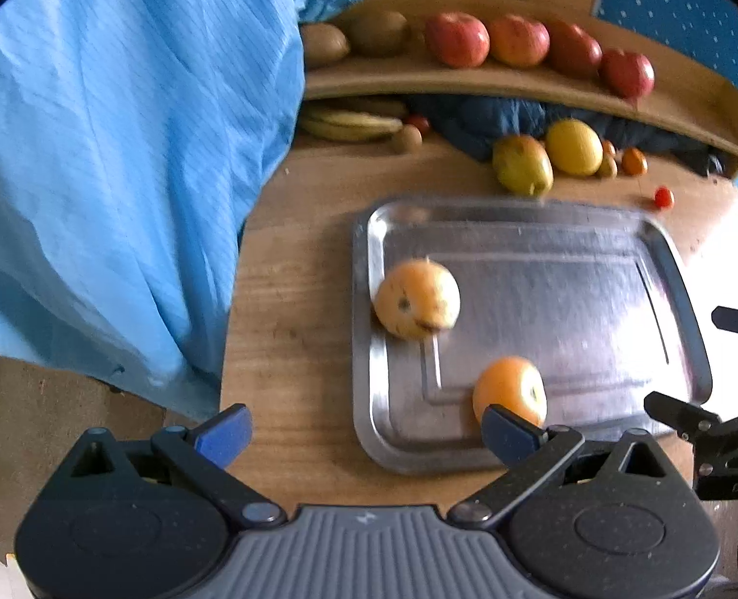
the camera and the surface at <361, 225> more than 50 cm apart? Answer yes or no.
No

